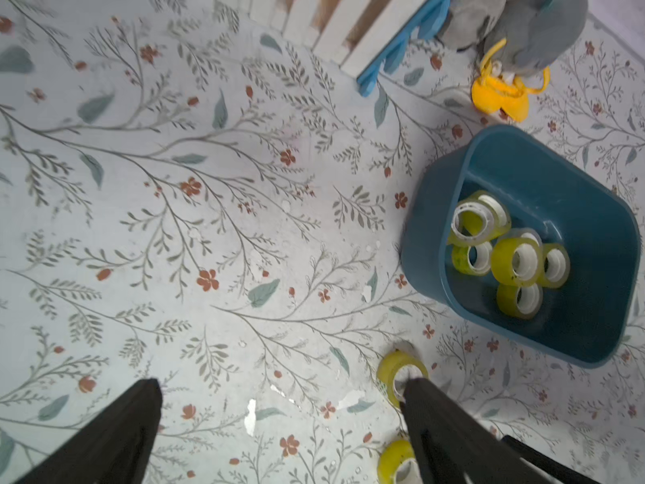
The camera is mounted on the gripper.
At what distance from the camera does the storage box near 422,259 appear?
around 26 cm
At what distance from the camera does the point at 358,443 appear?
around 28 cm
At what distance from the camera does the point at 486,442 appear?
around 7 cm
